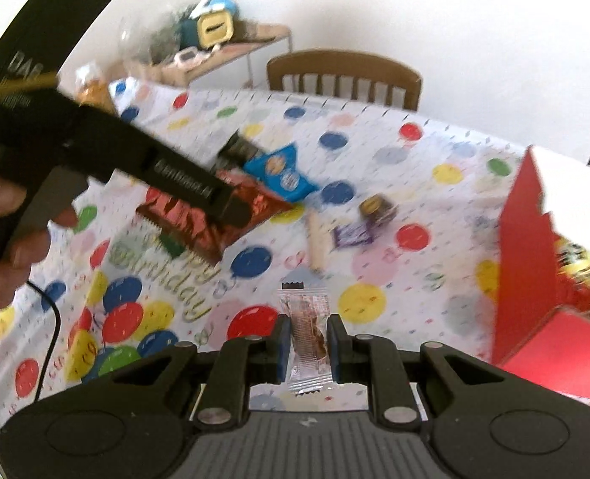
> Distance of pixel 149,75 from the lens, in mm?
700 mm from the camera.
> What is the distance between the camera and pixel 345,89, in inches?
Estimated at 33.4 in.
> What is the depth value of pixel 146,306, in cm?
It's roughly 28.3 cm from the lens.
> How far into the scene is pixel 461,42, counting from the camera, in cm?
Maybe 82.1 cm.
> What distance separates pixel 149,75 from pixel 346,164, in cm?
Estimated: 63.7 cm.
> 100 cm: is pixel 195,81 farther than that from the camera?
no
